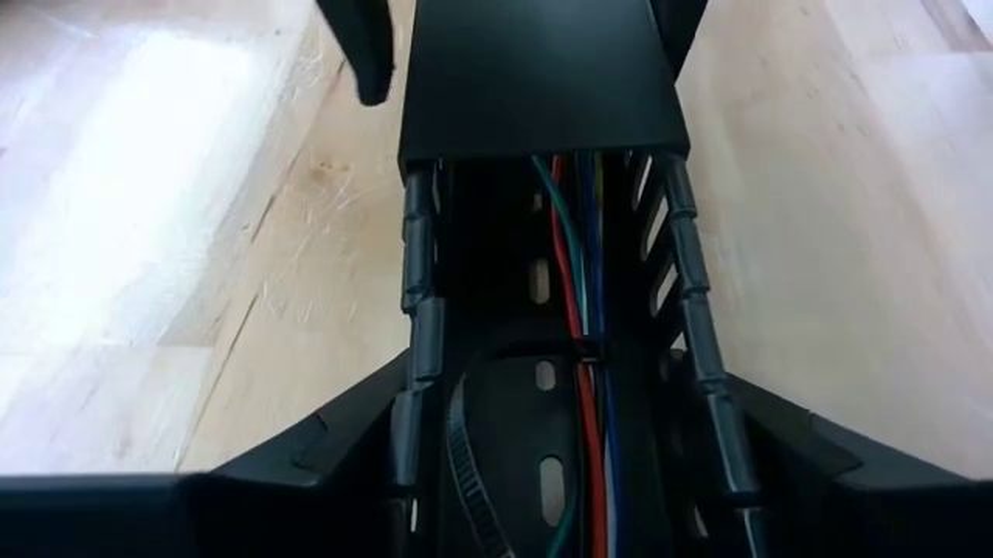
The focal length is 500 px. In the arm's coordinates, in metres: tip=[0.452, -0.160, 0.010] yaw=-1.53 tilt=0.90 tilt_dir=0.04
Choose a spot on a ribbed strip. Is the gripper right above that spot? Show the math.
Ribbed strip: pixel (463, 464)
Going straight down, the gripper lands at: (546, 376)
Gap right in the picture ≈ -0.018 m
Gap up in the picture ≈ -0.019 m
Picture right, in the arm's axes = (cos(yaw), sin(yaw)) = (cos(-1.53), sin(-1.53)) = (0.041, -0.999)
Picture up, in the arm's axes = (-sin(yaw), cos(yaw)) = (0.999, 0.041)
Move = gap right · picture right + gap up · picture up = -0.018 · (0.041, -0.999) + (-0.019) · (0.999, 0.041) = (-0.020, 0.017) m
New position = tip + move = (0.452, -0.160) + (-0.020, 0.017) = (0.432, -0.143) m
Length of the move = √((-0.020)² + 0.017²) = 0.026 m
Lined up (within 0.02 m)? 0.026 ≥ 0.02, so no
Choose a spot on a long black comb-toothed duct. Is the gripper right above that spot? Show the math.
Long black comb-toothed duct: pixel (419, 295)
Going straight down, the gripper lands at: (546, 376)
Gap right in the picture ≈ -0.023 m
Gap up in the picture ≈ 0.000 m
Picture right, in the arm's axes = (cos(yaw), sin(yaw)) = (cos(-1.53), sin(-1.53)) = (0.041, -0.999)
Picture up, in the arm's axes = (-sin(yaw), cos(yaw)) = (0.999, 0.041)
Move = gap right · picture right + gap up · picture up = -0.023 · (0.041, -0.999) + 0.000 · (0.999, 0.041) = (-0.001, 0.023) m
New position = tip + move = (0.452, -0.160) + (-0.001, 0.023) = (0.451, -0.137) m
Length of the move = √((-0.001)² + 0.023²) = 0.023 m
Lined up (within 0.02 m)? 0.023 ≥ 0.02, so no
